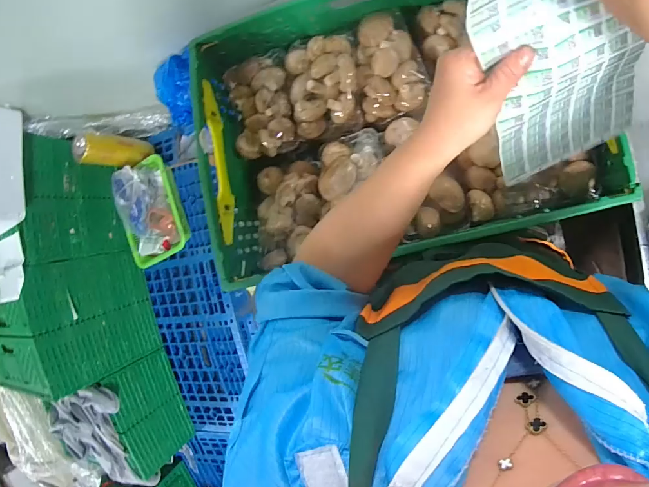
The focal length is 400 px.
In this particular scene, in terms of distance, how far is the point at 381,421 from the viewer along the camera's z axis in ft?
0.702

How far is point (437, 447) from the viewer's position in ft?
0.579

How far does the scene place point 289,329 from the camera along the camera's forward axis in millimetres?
325

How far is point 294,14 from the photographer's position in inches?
22.40

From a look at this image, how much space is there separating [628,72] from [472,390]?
33.1cm

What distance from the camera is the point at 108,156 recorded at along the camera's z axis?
1.363 m

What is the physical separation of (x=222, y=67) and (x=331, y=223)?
1.450 ft

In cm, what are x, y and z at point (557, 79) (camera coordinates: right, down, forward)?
(17.4, -12.7, 24.7)

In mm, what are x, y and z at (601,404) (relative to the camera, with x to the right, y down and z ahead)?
(134, 89, 156)

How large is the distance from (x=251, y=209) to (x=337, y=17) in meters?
0.361

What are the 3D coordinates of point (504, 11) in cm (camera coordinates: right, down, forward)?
(10.9, -15.1, 20.6)

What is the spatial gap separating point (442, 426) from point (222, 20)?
0.981 metres

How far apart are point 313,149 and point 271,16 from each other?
0.251 metres

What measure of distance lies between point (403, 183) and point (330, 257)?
9.2cm

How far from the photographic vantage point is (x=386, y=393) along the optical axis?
0.234m

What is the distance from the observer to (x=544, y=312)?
0.237m

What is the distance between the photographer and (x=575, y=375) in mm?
171

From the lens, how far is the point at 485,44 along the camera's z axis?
0.746ft
